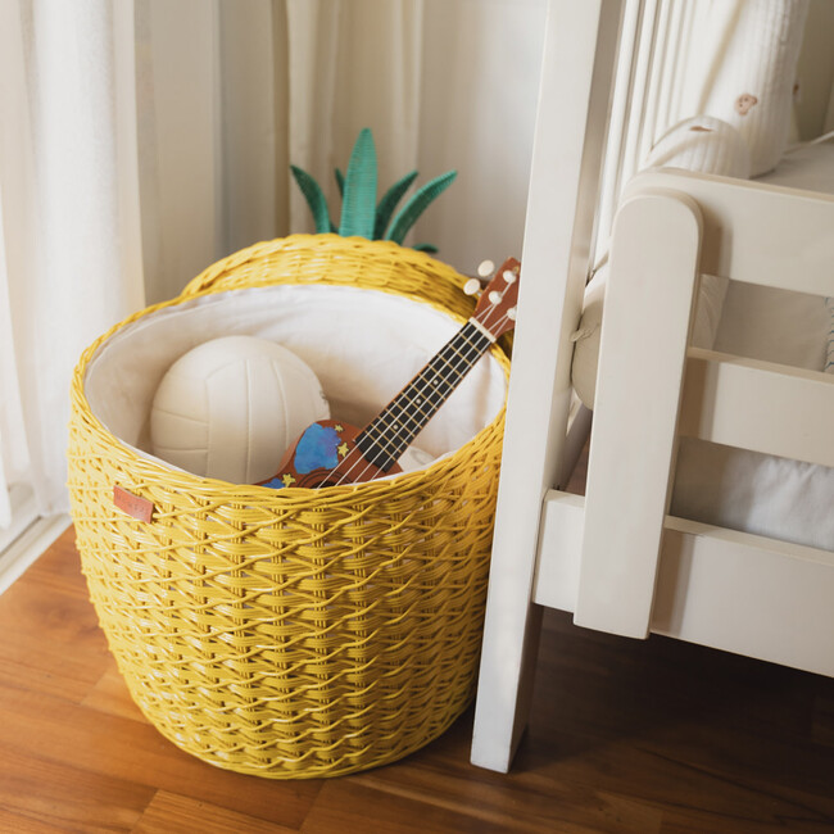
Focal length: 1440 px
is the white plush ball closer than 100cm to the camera no
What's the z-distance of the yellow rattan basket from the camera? The camera is 141cm from the yellow rattan basket.
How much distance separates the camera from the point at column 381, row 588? I'd say 145cm.
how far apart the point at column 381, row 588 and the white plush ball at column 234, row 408 About 32cm, straight-line.
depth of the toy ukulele It's roughly 162cm from the lens.
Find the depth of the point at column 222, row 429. It's about 166cm away.
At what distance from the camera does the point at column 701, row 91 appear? 200cm or so.
